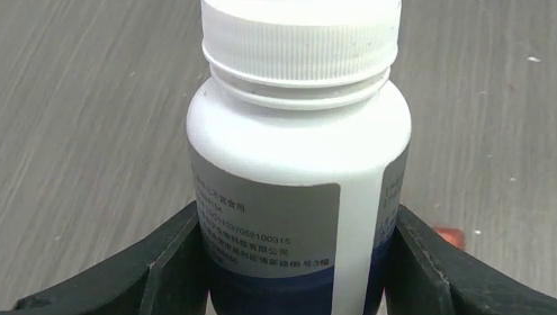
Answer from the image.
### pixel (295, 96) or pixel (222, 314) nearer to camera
pixel (295, 96)

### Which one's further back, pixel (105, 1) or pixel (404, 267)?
pixel (105, 1)

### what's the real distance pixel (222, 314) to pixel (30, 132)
0.371 meters

